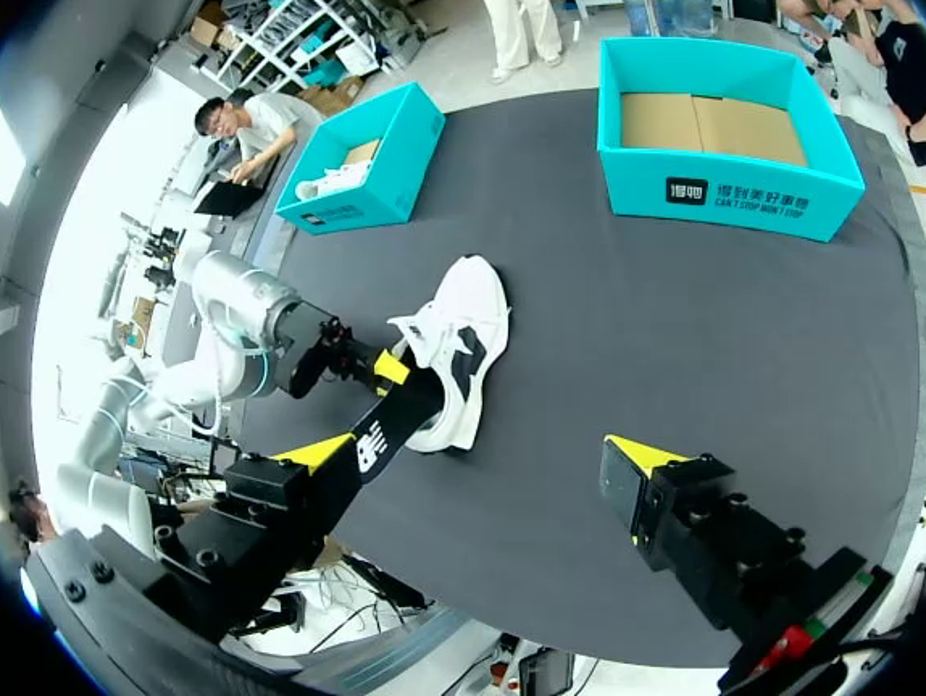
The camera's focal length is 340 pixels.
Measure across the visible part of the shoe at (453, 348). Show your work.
True size ≈ 25.4 cm
Edge pixels: (443, 278), (468, 449)
Apparent size = sqrt((468 - 443)^2 + (449 - 278)^2) = 173 px
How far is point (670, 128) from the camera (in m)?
0.449
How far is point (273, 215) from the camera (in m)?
1.037
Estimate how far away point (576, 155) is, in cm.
52.4
